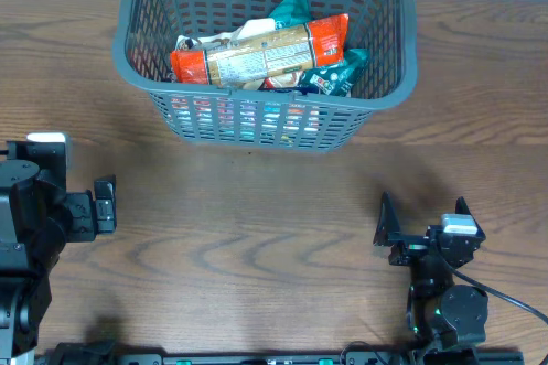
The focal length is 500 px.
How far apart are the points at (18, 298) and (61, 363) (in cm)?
29.9
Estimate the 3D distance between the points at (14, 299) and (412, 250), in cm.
50.8
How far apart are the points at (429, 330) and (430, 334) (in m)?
0.009
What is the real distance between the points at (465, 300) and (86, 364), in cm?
49.0
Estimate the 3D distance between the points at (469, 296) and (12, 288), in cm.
50.2
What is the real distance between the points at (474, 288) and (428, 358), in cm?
12.0
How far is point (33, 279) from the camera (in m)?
0.448
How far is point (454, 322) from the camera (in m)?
0.591
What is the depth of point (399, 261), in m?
0.736
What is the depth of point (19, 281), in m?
0.428
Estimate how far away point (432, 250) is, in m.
0.695
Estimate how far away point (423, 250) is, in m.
0.695
